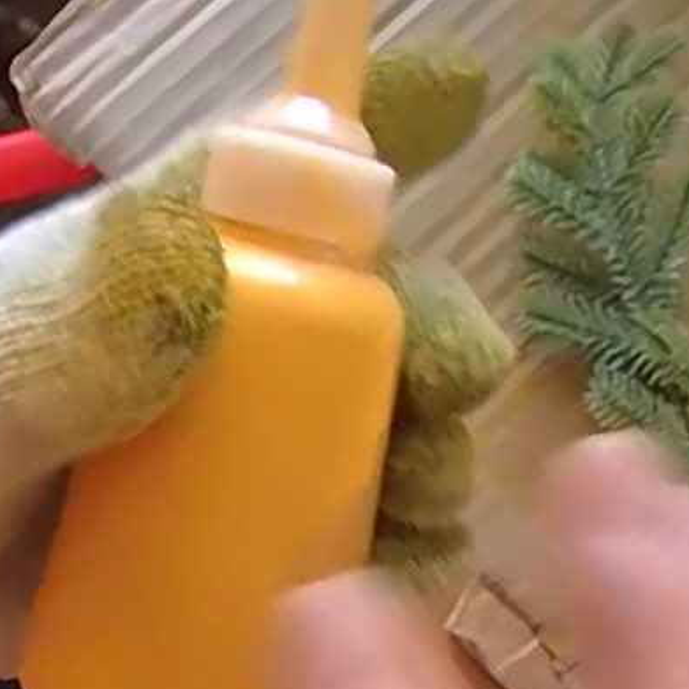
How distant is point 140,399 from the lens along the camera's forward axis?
0.138 metres

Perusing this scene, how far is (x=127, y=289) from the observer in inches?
5.05

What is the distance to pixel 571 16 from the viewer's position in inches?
10.95

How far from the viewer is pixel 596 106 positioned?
0.841ft

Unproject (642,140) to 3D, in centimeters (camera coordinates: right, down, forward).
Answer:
(7.2, -4.9, 24.9)

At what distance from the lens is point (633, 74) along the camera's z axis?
10.03 inches

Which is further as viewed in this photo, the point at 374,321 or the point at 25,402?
the point at 374,321

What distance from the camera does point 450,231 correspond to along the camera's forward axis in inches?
10.56

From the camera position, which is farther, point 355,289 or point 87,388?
point 355,289

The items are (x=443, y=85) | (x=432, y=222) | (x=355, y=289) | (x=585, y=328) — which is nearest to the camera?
(x=355, y=289)

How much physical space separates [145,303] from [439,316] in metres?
0.061

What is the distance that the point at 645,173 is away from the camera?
24.6 cm

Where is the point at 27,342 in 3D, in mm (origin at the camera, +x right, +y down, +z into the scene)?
(-43, 0, 138)

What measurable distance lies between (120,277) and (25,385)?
0.91 inches

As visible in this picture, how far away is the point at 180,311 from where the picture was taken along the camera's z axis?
0.129 m

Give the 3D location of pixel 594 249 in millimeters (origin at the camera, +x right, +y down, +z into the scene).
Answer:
(58, -22, 241)

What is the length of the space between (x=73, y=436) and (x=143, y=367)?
0.018 metres

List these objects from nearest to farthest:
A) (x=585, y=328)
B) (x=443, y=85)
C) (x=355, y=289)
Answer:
1. (x=355, y=289)
2. (x=443, y=85)
3. (x=585, y=328)

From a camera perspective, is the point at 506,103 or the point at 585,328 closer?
the point at 585,328

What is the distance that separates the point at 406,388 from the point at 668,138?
4.49 inches

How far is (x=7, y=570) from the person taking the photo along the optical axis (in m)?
0.176

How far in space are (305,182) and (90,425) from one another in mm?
49
